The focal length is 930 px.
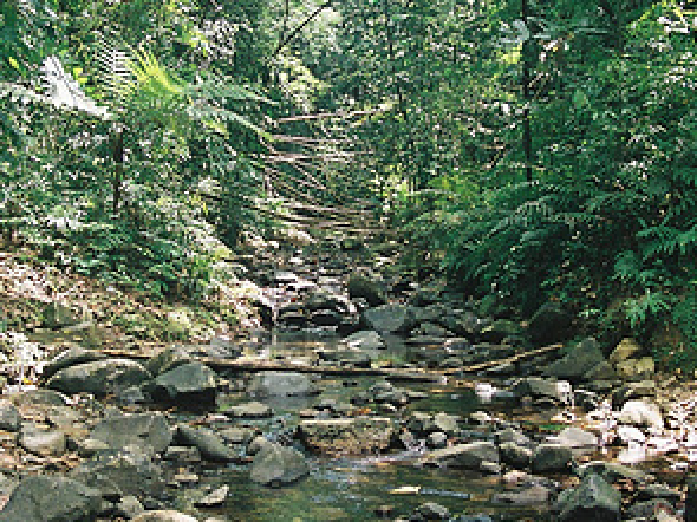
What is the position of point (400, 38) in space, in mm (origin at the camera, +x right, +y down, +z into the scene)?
(821, -3534, 14548)

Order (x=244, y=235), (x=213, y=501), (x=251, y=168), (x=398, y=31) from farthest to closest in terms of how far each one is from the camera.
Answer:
1. (x=398, y=31)
2. (x=244, y=235)
3. (x=251, y=168)
4. (x=213, y=501)

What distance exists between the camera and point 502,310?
331 inches

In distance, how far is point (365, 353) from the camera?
7.54 m

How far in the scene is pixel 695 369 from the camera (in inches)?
215

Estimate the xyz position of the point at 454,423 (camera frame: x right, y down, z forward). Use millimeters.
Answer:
(589, 903, 5294)

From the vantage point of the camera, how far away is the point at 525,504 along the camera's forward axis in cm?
407

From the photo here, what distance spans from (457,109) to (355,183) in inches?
102

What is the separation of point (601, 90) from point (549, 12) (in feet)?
10.4

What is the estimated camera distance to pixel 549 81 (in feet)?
30.7

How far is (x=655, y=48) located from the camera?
659cm

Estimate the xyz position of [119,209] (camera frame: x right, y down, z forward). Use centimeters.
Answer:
(-199, -45, 794)

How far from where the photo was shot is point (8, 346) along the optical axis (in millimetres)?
5484

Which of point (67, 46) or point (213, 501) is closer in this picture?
point (213, 501)

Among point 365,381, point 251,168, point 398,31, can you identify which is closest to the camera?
point 365,381

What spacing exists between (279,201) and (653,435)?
6.57 meters

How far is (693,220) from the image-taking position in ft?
20.0

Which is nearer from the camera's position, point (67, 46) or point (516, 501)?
point (516, 501)

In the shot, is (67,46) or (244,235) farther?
(244,235)

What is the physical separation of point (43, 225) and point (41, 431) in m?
3.29

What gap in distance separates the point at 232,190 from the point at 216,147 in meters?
1.28

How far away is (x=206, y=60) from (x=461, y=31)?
4974 millimetres

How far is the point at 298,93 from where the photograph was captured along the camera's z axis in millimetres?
15019
